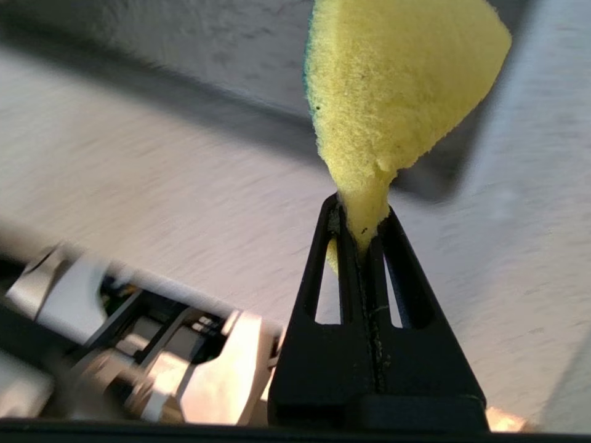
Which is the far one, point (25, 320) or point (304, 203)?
point (25, 320)

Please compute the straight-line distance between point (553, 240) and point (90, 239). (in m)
0.266 m

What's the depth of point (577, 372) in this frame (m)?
0.218 m

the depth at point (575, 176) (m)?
0.197 m

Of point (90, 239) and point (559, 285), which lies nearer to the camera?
point (559, 285)

